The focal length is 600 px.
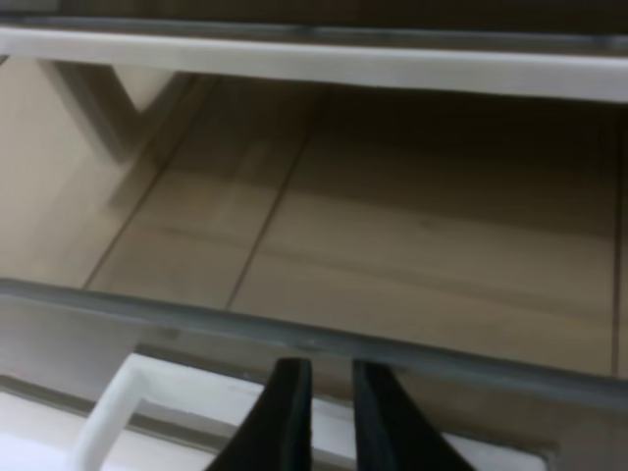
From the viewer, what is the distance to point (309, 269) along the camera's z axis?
23.1 centimetres

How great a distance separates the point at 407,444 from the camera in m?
0.084

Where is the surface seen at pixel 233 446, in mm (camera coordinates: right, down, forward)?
(-12, 30, 85)

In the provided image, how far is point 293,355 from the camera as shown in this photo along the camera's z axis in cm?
11.5

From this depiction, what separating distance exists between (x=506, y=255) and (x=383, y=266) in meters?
0.045

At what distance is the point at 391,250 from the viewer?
0.231 meters

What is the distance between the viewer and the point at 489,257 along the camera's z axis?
22.1 cm

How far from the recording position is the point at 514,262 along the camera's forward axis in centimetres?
21.8

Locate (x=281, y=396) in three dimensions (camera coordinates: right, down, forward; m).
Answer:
(-0.006, 0.026, 0.099)

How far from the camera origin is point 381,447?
0.087 m

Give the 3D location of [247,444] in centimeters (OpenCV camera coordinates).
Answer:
(-1.0, 3.0, 8.5)

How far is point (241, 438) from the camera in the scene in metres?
0.087

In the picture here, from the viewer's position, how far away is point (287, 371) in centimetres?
10.9
